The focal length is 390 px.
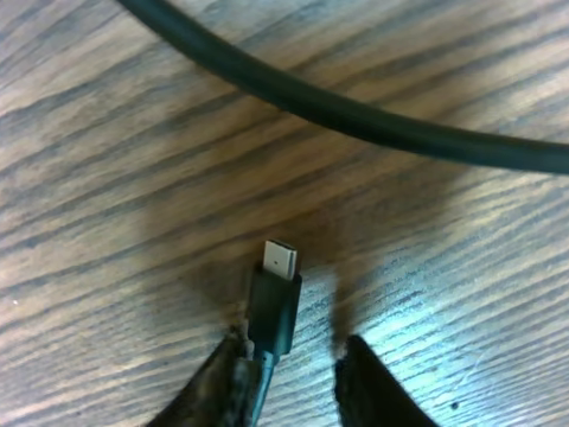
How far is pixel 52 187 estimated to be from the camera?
0.296ft

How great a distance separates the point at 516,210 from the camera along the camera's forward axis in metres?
0.086

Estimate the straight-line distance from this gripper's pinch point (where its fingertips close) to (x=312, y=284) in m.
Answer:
0.017

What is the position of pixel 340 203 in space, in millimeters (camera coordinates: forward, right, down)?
(88, 13, -2)

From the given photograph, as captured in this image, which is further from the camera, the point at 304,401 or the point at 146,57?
the point at 304,401

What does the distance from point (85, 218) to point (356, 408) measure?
7.4 centimetres

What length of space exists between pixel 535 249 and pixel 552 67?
0.042 meters

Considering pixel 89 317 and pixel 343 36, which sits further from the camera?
pixel 89 317

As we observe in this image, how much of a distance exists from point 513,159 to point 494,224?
0.016m

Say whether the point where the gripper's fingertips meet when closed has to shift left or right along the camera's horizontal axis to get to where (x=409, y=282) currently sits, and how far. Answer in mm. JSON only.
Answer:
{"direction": "right", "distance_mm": 26}

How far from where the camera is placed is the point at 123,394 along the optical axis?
0.113 meters

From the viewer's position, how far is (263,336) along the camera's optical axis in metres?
0.096

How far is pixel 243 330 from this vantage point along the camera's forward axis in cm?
10.2

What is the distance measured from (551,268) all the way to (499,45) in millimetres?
55

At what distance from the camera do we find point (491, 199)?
8.5 cm

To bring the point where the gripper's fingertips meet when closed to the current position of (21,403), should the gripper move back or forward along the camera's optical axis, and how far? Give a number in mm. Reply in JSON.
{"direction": "forward", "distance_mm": 21}

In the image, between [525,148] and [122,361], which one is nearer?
[525,148]

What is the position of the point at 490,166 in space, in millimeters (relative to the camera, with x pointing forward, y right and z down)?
(82, 46, -10)

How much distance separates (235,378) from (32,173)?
64mm

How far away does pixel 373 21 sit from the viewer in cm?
7.4

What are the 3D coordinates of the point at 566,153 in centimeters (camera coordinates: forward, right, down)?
(8.0, 6.1, -1.3)

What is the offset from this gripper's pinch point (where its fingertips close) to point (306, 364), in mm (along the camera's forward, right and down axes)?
(11, 1, 7)

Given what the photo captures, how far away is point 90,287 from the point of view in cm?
10.0

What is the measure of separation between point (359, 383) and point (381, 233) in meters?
0.034

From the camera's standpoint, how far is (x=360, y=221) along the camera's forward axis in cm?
8.9
